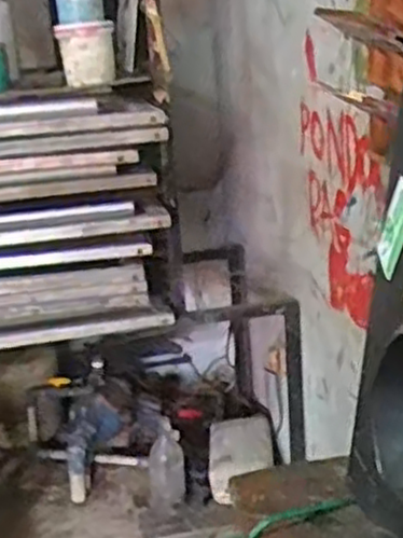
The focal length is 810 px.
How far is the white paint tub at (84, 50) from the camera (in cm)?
181.3
